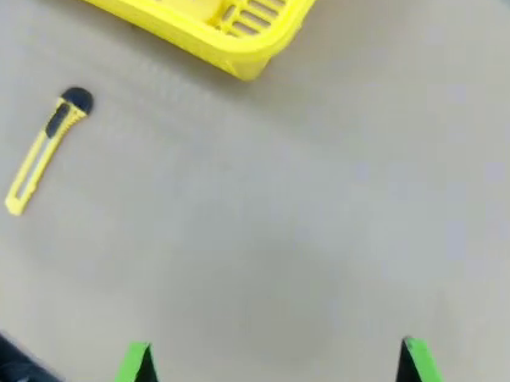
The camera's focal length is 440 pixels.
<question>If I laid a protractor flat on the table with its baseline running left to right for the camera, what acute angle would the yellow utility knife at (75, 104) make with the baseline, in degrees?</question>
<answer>52°</answer>
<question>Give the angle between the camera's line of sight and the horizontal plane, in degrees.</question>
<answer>87°</answer>
